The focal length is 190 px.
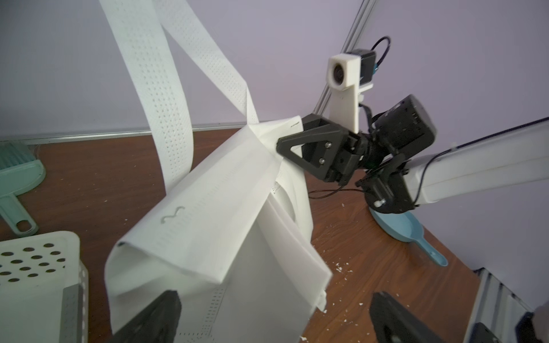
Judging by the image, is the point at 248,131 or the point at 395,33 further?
the point at 395,33

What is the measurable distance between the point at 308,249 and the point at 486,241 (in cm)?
70.6

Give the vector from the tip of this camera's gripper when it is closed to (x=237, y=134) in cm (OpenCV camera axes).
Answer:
(-3.2, -9.1, 7.2)

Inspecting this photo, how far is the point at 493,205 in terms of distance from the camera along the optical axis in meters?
0.489

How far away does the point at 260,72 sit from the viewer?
56.9 centimetres

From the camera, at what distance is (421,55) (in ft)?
1.746

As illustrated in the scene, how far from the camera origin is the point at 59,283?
0.802 feet

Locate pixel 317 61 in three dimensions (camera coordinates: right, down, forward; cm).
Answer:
(14.7, -39.5, 65.6)

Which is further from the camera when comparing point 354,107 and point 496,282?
point 496,282

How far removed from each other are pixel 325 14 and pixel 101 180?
684 mm

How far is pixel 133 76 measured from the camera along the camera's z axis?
0.099 m

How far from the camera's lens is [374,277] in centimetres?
40.8

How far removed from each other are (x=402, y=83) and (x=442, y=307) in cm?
56.3

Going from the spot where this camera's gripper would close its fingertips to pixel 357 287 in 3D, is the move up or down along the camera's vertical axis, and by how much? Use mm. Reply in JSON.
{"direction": "down", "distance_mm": 139}

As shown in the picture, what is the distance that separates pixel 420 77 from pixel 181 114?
0.683 meters

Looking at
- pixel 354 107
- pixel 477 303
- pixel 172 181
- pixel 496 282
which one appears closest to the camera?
pixel 172 181

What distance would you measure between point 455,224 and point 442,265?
0.522 ft

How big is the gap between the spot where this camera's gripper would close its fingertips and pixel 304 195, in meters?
0.164

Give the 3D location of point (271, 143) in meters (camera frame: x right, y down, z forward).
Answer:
(-0.003, -0.041, 0.208)

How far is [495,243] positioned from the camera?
49.9cm

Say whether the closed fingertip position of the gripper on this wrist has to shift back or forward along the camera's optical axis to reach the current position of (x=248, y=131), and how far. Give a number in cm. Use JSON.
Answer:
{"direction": "forward", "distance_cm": 8.4}

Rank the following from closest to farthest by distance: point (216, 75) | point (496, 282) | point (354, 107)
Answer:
1. point (216, 75)
2. point (354, 107)
3. point (496, 282)

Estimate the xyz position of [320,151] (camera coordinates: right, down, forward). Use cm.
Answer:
(5.5, -3.8, 23.3)

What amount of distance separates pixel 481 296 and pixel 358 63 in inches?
24.48

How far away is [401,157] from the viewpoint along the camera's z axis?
252 mm

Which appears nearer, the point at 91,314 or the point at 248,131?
the point at 248,131

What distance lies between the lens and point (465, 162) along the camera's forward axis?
235 millimetres
